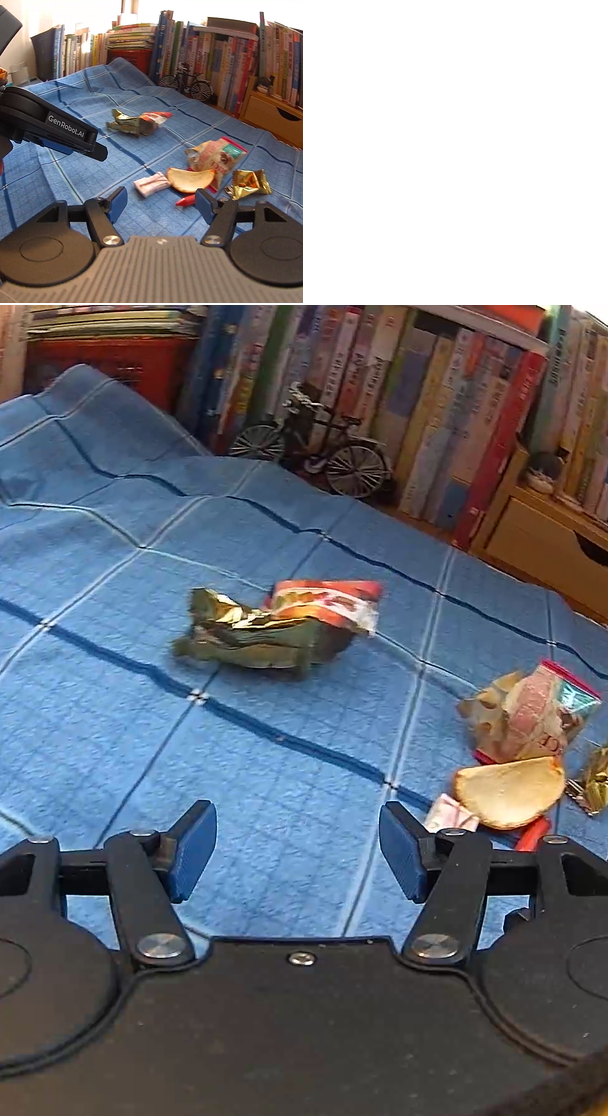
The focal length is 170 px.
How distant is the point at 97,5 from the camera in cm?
63.2

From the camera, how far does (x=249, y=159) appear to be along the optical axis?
28.4cm

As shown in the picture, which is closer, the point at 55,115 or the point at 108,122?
the point at 55,115

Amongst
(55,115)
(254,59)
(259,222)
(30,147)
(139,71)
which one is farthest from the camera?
(139,71)

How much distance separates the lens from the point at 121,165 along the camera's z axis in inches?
10.24

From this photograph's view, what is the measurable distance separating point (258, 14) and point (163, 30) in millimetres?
314

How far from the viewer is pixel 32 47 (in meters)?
0.505

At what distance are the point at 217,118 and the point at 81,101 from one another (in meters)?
0.370

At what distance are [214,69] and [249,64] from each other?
13.4cm

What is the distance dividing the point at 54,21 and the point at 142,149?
2.476 ft

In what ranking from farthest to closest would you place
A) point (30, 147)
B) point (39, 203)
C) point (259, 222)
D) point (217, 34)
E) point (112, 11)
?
1. point (112, 11)
2. point (217, 34)
3. point (30, 147)
4. point (39, 203)
5. point (259, 222)

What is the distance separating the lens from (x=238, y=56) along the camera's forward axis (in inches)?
15.53

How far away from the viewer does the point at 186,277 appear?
3.9cm

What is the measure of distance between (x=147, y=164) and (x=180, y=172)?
0.053m

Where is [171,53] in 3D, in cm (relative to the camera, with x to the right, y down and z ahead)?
(6.3, -33.3, 52.4)

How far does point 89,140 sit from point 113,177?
0.109 m

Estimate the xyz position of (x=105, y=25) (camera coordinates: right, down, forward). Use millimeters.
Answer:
(-258, -669, 730)

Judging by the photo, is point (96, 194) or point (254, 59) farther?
point (254, 59)

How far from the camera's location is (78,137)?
13.0 centimetres

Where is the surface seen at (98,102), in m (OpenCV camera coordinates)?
(-0.146, -0.132, 0.446)

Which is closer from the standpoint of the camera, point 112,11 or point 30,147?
point 30,147

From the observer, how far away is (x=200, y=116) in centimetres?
42.6

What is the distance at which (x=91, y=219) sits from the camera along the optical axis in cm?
7.1
